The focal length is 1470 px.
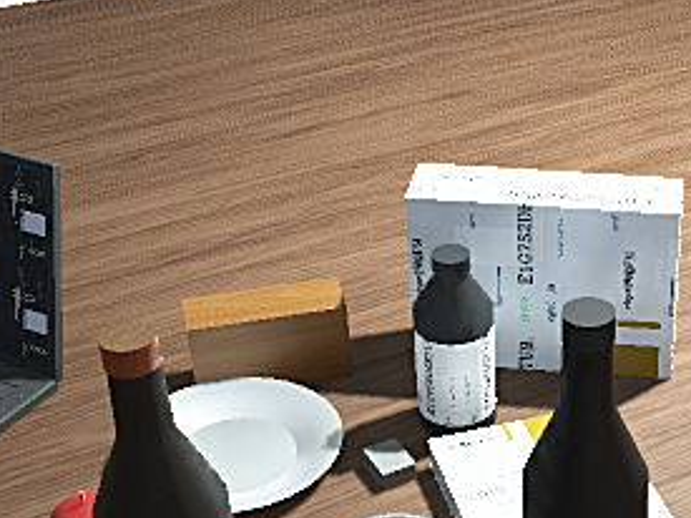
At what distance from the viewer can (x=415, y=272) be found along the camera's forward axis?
4.078 ft

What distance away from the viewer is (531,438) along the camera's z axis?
1145mm

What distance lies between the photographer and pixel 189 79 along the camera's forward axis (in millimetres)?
1832

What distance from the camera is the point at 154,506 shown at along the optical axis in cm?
82.8

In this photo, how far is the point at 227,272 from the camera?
1442 mm

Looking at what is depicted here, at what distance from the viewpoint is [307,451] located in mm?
1181

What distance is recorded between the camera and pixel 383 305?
1.373 meters
